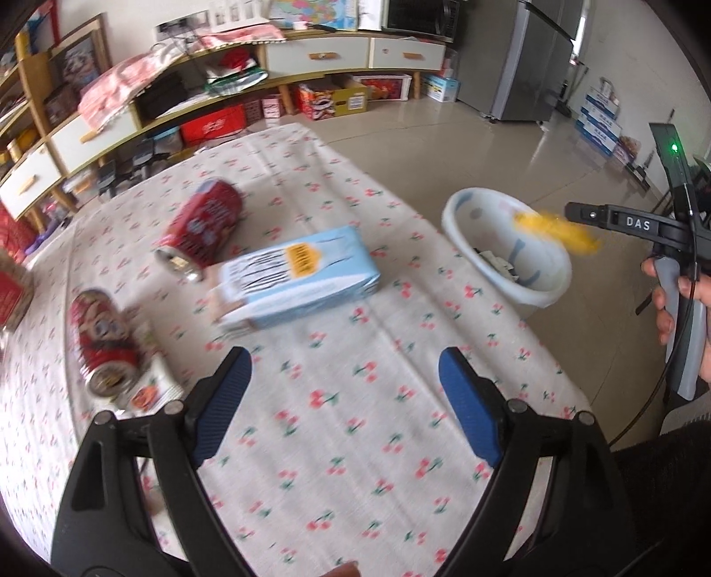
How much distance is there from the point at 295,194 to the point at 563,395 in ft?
1.091

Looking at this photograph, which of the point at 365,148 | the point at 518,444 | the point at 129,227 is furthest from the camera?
the point at 365,148

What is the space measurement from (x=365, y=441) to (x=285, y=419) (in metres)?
0.055

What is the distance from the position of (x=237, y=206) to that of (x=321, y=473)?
229mm

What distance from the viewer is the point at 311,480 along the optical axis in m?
0.141

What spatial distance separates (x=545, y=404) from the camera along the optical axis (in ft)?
0.545

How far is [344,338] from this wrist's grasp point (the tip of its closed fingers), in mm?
67

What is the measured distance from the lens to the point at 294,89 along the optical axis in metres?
0.982

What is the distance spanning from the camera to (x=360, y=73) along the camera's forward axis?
1.063m

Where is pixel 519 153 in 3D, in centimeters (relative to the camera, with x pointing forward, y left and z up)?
(104.6, -87.0, 62.6)

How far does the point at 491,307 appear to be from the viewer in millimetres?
218

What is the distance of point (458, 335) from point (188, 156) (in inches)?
44.79

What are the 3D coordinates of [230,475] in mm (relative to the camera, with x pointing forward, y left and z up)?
(138, 77, -132)

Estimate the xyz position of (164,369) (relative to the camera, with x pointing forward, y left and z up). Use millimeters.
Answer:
(155, 127, -64)

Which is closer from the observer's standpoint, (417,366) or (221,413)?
(221,413)

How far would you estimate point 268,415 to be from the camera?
0.164m

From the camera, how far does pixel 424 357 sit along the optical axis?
0.189 m

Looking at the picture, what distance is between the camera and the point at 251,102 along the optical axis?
0.972 m

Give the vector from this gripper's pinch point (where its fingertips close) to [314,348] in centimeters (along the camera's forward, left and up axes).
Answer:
(6.2, 2.1, -1.5)

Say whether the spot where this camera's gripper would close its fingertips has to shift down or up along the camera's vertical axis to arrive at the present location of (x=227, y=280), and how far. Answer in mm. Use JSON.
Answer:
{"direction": "up", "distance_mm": 34}

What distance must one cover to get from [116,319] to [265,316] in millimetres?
134

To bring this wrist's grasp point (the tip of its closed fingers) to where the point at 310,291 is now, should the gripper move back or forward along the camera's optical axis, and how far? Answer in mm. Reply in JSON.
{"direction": "forward", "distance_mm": 48}

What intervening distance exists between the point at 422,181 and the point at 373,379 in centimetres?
78.6

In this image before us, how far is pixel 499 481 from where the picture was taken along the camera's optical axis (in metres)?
0.042

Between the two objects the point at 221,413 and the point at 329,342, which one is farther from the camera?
the point at 329,342

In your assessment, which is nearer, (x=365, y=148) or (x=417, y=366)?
(x=417, y=366)

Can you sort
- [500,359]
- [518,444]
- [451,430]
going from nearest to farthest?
[518,444] → [451,430] → [500,359]
